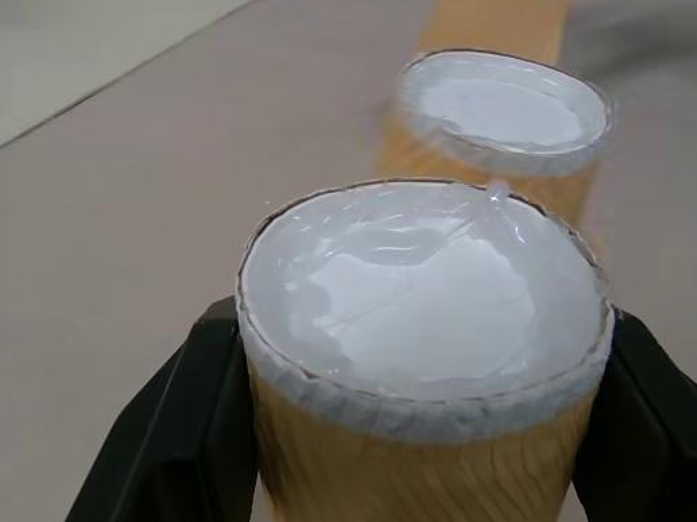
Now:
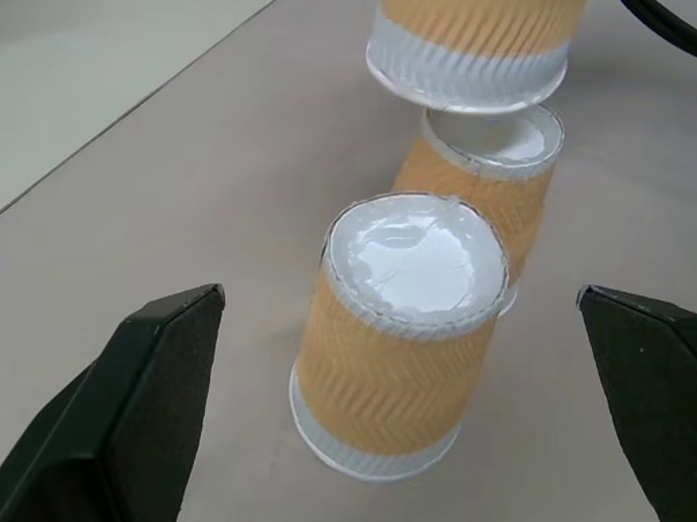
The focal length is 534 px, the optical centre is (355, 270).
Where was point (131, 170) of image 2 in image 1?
[66, 177]
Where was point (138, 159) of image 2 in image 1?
[76, 165]
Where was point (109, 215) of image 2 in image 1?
[30, 230]
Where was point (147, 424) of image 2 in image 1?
on the gripper
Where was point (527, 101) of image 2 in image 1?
moved
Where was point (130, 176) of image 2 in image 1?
[63, 183]
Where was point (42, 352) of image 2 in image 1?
out of view
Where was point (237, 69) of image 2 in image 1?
[209, 68]
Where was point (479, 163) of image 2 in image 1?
moved
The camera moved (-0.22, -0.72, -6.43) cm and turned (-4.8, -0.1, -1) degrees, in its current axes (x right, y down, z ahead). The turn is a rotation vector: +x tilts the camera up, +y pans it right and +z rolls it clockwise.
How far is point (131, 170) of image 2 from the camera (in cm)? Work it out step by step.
In image 1: (66, 177)
Lens distortion: small
Without the rotation = (66, 177) rotated by (4.8, 0.1, 1) degrees = (64, 125)
Disparity in x = 64 - 131 = -67 px
Pixels from centre = 64 - 355 = -291 px
Depth = (focal length · move right - pixels from centre · move ahead) / disparity = (534 · (-0.22) - (-291) · (-6.43)) / (-67) = (-117.48 - 1871.13) / (-67) = -1988.61 / (-67) = 29.7 cm
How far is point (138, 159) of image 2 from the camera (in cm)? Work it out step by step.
In image 1: (76, 165)
Lens distortion: small
Without the rotation = (76, 165) rotated by (4.8, 0.1, 1) degrees = (74, 113)
Disparity in x = 74 - 138 = -64 px
Pixels from centre = 74 - 355 = -281 px
Depth = (focal length · move right - pixels from centre · move ahead) / disparity = (534 · (-0.22) - (-281) · (-6.43)) / (-64) = (-117.48 - 1806.83) / (-64) = -1924.31 / (-64) = 30.1 cm
